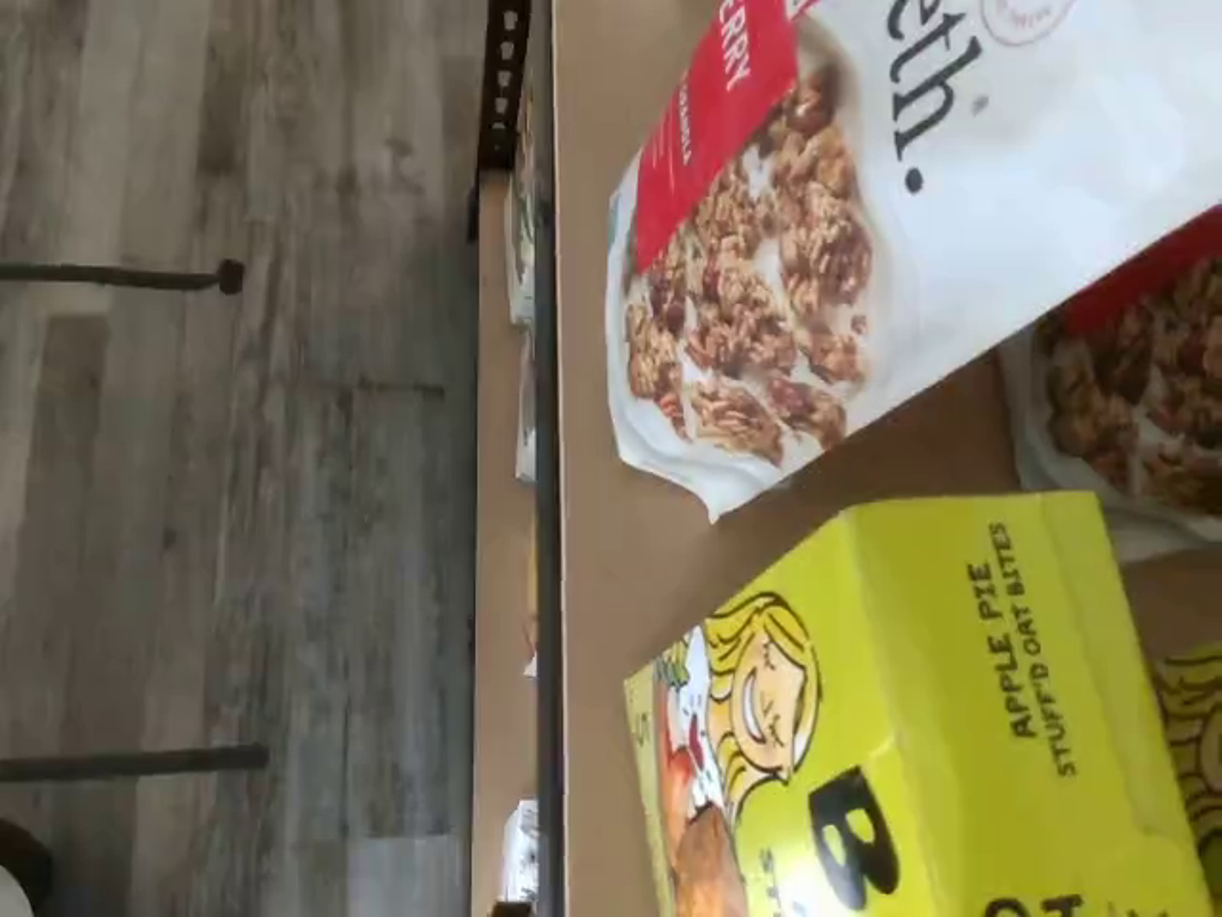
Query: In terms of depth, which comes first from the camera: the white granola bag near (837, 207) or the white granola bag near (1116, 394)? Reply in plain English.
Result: Comparing how far the white granola bag near (837, 207) and the white granola bag near (1116, 394) are from the camera, the nearer is the white granola bag near (837, 207).
